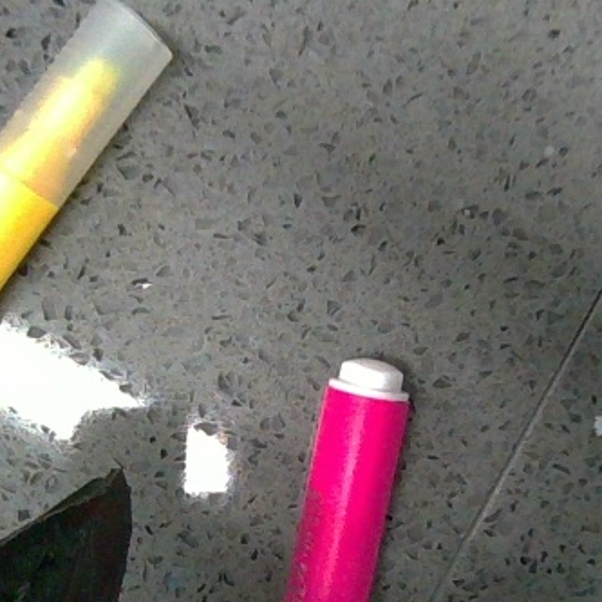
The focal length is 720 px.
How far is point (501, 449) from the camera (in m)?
0.142
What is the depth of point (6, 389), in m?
0.128
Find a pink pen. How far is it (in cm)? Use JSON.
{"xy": [366, 400], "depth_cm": 12.6}
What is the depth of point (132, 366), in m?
0.131
